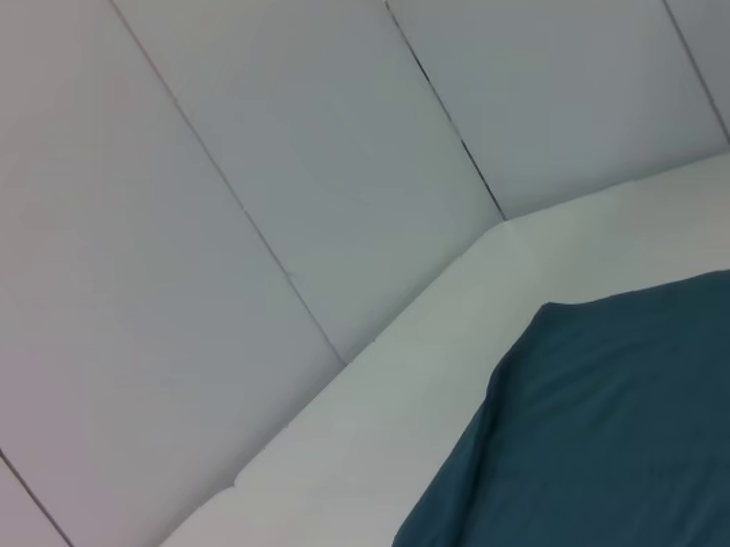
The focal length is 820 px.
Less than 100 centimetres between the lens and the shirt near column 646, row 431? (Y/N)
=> Y
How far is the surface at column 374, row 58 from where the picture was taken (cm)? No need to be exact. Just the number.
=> 116
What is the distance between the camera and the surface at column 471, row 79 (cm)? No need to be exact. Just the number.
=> 116
